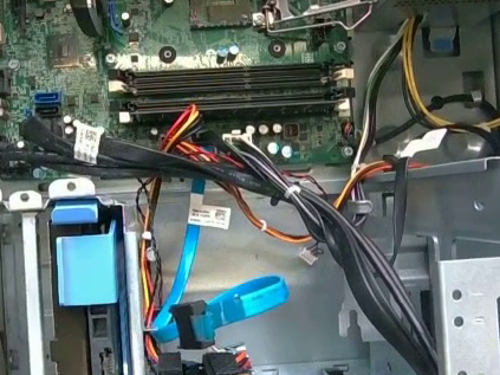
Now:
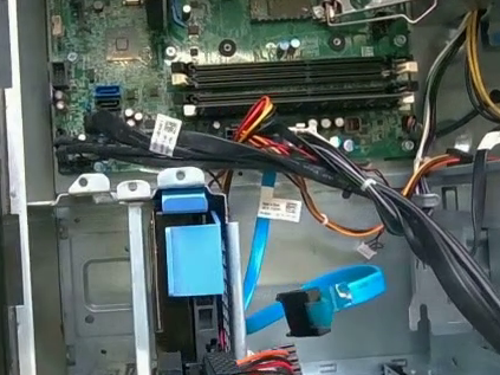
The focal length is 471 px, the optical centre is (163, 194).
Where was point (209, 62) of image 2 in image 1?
[149, 68]
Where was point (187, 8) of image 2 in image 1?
[125, 16]
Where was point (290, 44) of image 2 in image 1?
[229, 51]
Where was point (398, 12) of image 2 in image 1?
[336, 19]
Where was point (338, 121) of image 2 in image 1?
[276, 127]
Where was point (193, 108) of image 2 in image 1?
[128, 115]
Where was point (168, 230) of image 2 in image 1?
[59, 240]
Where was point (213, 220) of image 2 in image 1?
[108, 230]
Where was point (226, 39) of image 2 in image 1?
[166, 46]
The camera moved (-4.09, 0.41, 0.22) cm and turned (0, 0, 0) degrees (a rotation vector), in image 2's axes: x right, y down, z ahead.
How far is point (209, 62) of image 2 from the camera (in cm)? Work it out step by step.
Match in image 1: (149, 68)
Lens distortion: small
Corrected for the turn = (149, 68) rotated by (0, 0, 0) degrees = (149, 68)
Shift in x = 149 − 209 = -60 px
Pixels from centre = 149 − 163 = -14 px
Depth = (focal length × move right − pixels from centre × move ahead) / shift = (471 × (-4.09) − (-14) × 0.22) / (-60) = (-1926.39 − (-3.08)) / (-60) = -1923.31 / (-60) = 32.1 cm
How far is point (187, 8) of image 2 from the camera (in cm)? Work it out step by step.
Match in image 1: (125, 16)
Lens distortion: small
Corrected for the turn = (125, 16) rotated by (0, 0, 0) degrees = (125, 16)
Shift in x = 125 − 187 = -62 px
Pixels from centre = 125 − 163 = -38 px
Depth = (focal length × move right − pixels from centre × move ahead) / shift = (471 × (-4.09) − (-38) × 0.22) / (-62) = (-1926.39 − (-8.36)) / (-62) = -1918.03 / (-62) = 30.9 cm
